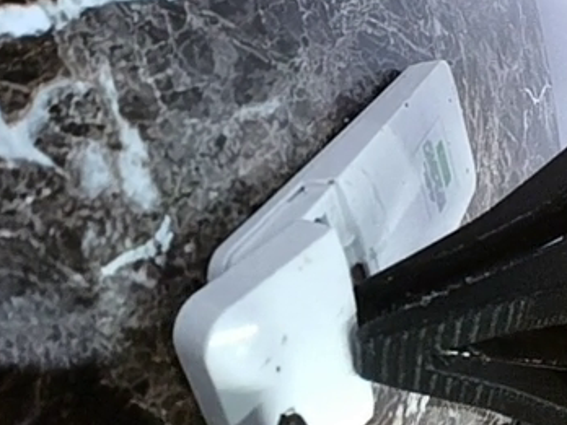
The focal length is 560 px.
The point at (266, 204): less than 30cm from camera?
Yes.
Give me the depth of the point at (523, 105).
Approximately 41.5cm.
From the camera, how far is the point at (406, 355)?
Approximately 11.2cm.
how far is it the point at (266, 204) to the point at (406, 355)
Approximately 4.5cm.
